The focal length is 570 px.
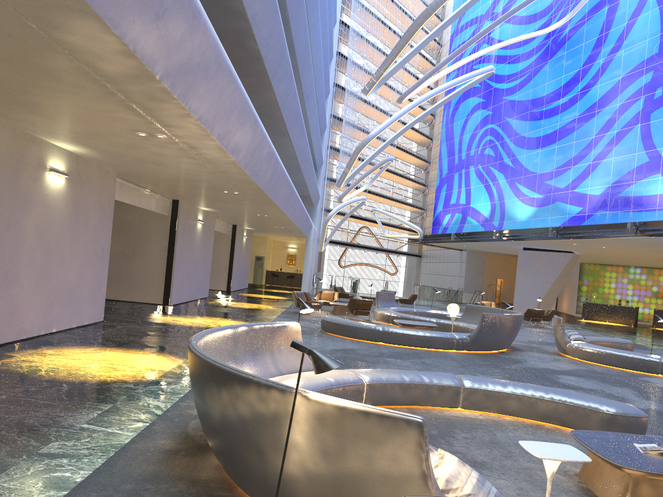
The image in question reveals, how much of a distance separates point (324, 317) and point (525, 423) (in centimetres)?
847

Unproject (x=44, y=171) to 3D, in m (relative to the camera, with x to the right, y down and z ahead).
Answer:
(-4.98, -1.67, 9.94)

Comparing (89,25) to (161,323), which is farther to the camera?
(161,323)

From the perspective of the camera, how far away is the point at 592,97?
28.6 metres

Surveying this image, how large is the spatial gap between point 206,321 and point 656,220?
58.2 feet

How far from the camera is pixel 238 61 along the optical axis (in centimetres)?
1465

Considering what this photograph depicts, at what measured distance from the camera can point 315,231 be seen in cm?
3881

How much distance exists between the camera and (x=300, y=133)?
817 inches

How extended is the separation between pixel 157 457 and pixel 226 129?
212 inches

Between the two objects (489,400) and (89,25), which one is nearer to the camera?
(89,25)

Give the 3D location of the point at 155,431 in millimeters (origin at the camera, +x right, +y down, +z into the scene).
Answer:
(-1682, 1563, 5472)

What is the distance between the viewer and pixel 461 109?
41.4m

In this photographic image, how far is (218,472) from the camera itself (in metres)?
4.59

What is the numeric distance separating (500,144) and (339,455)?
3573 cm

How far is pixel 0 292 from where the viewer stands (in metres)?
8.98

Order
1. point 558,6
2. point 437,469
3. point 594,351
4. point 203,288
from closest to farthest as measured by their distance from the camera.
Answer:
point 437,469
point 594,351
point 203,288
point 558,6

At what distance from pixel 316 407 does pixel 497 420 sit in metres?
4.66

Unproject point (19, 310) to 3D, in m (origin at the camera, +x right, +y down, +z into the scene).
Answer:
(-5.20, 0.70, 9.58)

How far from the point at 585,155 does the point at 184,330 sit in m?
23.6

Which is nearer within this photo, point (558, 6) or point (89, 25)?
point (89, 25)

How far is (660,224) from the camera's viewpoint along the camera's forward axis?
2211cm

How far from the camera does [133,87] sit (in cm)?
615

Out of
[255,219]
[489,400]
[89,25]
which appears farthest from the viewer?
[255,219]
